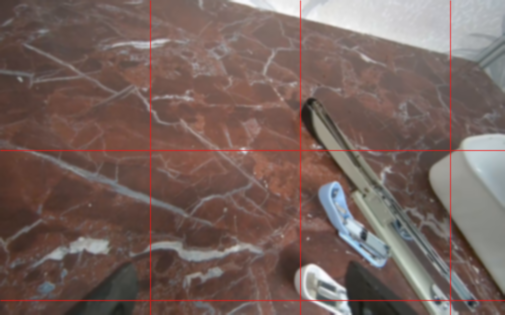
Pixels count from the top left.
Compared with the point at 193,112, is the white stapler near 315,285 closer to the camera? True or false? True.
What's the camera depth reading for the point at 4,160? The camera is 7.5 in from the point at 4,160.
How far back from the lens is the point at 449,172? It's about 12.2 in away.
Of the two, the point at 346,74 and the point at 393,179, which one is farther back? The point at 346,74 is more distant.
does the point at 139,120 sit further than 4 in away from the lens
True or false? True.
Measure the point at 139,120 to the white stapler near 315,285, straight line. About 10.0 in.
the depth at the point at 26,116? It's about 8.5 in away.
